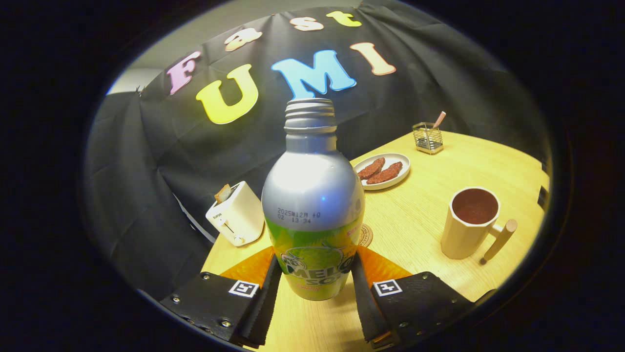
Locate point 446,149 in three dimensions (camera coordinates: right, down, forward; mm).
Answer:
(462, -136, 424)

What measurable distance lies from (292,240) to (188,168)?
84.5 cm

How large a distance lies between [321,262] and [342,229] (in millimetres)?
33

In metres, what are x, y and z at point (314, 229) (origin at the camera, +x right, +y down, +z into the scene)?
(-0.002, 0.027, 0.077)

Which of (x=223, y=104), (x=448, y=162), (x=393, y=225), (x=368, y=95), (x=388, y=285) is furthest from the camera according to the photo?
(x=368, y=95)

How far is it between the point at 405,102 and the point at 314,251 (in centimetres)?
92.9

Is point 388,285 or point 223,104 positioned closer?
point 388,285

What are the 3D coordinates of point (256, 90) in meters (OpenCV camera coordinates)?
(-0.268, -0.462, 0.557)

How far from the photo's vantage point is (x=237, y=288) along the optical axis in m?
0.060

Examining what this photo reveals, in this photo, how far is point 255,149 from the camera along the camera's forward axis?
0.654 meters

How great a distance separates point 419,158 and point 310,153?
0.530 metres

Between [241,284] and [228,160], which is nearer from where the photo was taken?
[241,284]

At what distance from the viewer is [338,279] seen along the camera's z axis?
10.8cm

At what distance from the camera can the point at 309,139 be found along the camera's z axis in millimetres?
77

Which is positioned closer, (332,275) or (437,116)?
(332,275)

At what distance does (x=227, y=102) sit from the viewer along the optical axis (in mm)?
552

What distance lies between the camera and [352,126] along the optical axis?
2.249 feet

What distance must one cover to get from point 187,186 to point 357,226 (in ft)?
2.969

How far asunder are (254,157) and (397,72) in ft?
3.023

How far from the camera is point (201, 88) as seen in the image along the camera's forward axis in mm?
489

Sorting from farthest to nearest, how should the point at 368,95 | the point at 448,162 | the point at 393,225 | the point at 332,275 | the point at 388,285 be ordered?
the point at 368,95 → the point at 448,162 → the point at 393,225 → the point at 332,275 → the point at 388,285

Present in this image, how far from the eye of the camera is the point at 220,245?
1.522 ft

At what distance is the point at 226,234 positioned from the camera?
381 mm
